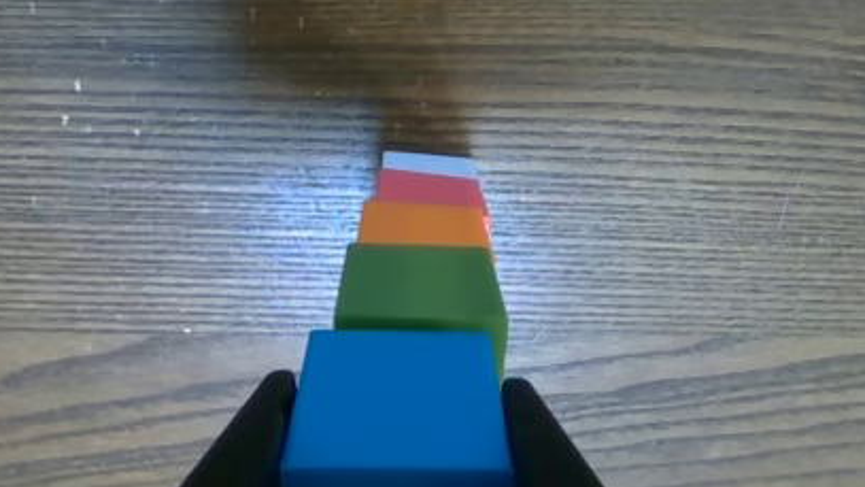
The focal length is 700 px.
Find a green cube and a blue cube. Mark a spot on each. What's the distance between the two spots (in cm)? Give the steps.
Green cube: at (413, 288), depth ≈ 11.1 cm
Blue cube: at (394, 471), depth ≈ 7.4 cm
Offset across the image ≈ 1.5 cm
Depth offset = 11.1 - 7.4 = 3.7 cm
Distance = √(offset across the image² + depth offset²) = √(1.5² + 3.7²) = 4.0 cm
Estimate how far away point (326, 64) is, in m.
0.193
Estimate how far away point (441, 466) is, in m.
0.074
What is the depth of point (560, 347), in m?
0.223
